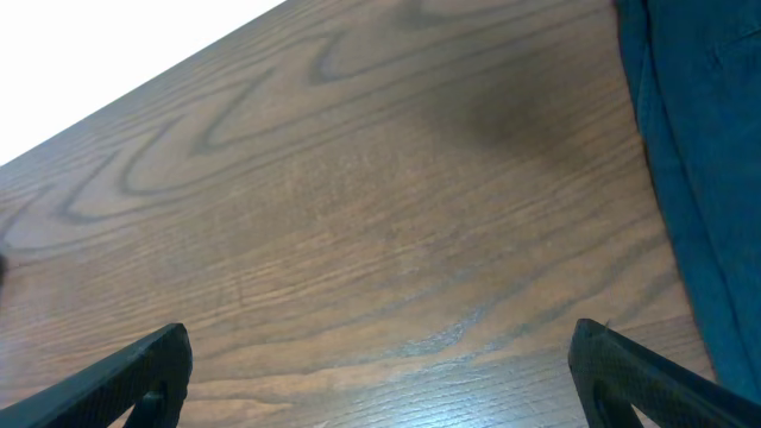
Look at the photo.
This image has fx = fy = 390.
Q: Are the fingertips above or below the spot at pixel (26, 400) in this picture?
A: In the picture, the fingertips are above the spot at pixel (26, 400).
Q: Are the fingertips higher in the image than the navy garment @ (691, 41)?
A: No.
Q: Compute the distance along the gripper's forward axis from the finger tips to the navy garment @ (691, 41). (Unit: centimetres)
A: 18.5 centimetres ahead.
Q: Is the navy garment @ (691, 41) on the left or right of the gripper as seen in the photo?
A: The navy garment @ (691, 41)? right.
